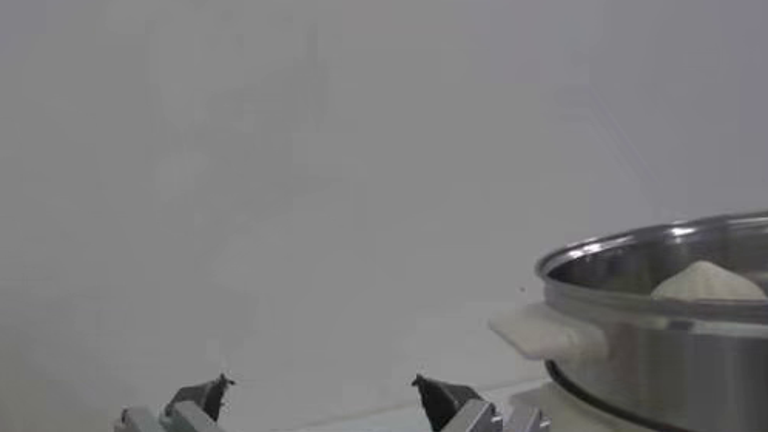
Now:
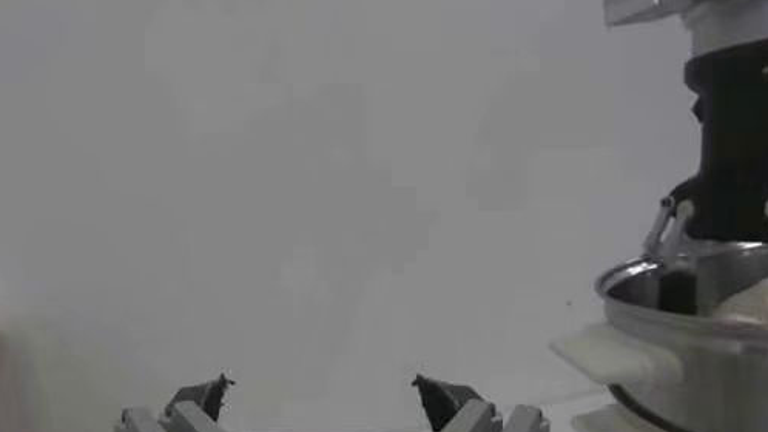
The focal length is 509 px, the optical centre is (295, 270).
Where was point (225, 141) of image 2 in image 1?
[181, 119]
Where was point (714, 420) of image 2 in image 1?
[637, 395]
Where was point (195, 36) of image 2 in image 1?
[150, 9]
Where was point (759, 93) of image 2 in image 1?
moved
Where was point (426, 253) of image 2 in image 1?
[383, 238]
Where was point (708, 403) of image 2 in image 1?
[632, 378]
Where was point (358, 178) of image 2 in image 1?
[316, 160]
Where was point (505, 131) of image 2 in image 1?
[463, 118]
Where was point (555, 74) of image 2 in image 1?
[514, 62]
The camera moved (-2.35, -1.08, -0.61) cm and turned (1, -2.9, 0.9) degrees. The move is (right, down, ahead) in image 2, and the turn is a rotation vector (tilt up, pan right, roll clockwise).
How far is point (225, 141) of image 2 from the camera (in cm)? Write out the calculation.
Same point in image 1: (181, 119)
Lens distortion: small
Without the rotation = (181, 119) rotated by (-1, 2.9, -0.9) degrees = (206, 132)
Parallax in x = 206 - 225 = -19 px
Pixels from centre = 206 - 295 = -89 px
Depth = (focal length · move right - pixels from centre · move ahead) / parallax = (509 · (-2.35) - (-89) · (-0.61)) / (-19) = (-1196.15 - 54.29) / (-19) = -1250.44 / (-19) = 65.8 cm
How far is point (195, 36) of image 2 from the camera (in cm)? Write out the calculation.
Same point in image 1: (150, 9)
Lens distortion: small
Without the rotation = (150, 9) rotated by (-1, 2.9, -0.9) degrees = (175, 25)
Parallax in x = 175 - 195 = -20 px
Pixels from centre = 175 - 295 = -120 px
Depth = (focal length · move right - pixels from centre · move ahead) / parallax = (509 · (-2.35) - (-120) · (-0.61)) / (-20) = (-1196.15 - 73.2) / (-20) = -1269.35 / (-20) = 63.5 cm
